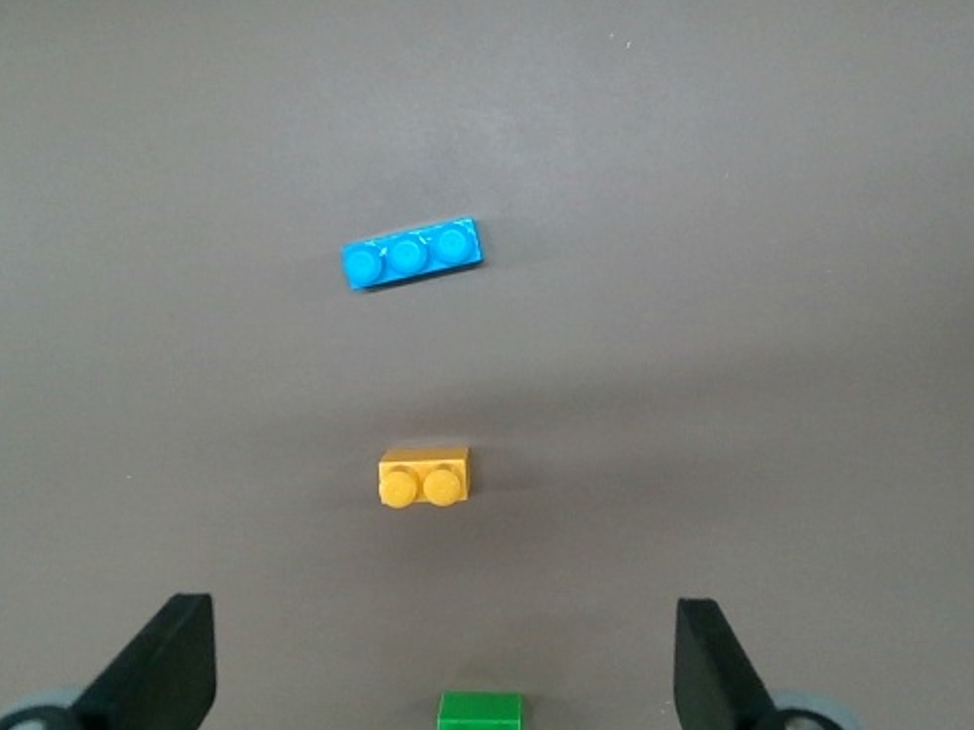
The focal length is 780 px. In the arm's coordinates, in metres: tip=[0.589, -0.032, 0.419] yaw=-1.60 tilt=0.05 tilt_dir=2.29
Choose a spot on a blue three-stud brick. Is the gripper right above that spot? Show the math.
Blue three-stud brick: pixel (422, 251)
Where the gripper would land: (506, 332)
Error right in the image ≈ -0.055 m
Error up in the image ≈ 0.064 m
Image right, in the arm's axes = (cos(yaw), sin(yaw)) = (cos(-1.60), sin(-1.60)) = (-0.029, -1.000)
Image up, in the arm's axes = (-sin(yaw), cos(yaw)) = (1.000, -0.029)
Move = error right × image right + error up × image up = -0.055 × (-0.029, -1.000) + 0.064 × (1.000, -0.029) = (0.066, 0.053) m
Target = tip + move = (0.589, -0.032) + (0.066, 0.053) = (0.655, 0.021) m
Length of the move = √(0.066² + 0.053²) = 0.085 m
Lined up (within 0.02 m)? 0.085 ≥ 0.02, so no
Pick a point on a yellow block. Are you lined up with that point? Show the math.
Yellow block: pixel (432, 476)
Where the gripper would land: (506, 332)
Error right in the image ≈ -0.052 m
Error up in the image ≈ -0.095 m
Image right, in the arm's axes = (cos(yaw), sin(yaw)) = (cos(-1.60), sin(-1.60)) = (-0.029, -1.000)
Image up, in the arm's axes = (-sin(yaw), cos(yaw)) = (1.000, -0.029)
Move = error right × image right + error up × image up = -0.052 × (-0.029, -1.000) + (-0.095) × (1.000, -0.029) = (-0.093, 0.055) m
Target = tip + move = (0.589, -0.032) + (-0.093, 0.055) = (0.496, 0.023) m
Length of the move = √((-0.093)² + 0.055²) = 0.108 m
Lined up (within 0.02 m)? 0.108 ≥ 0.02, so no
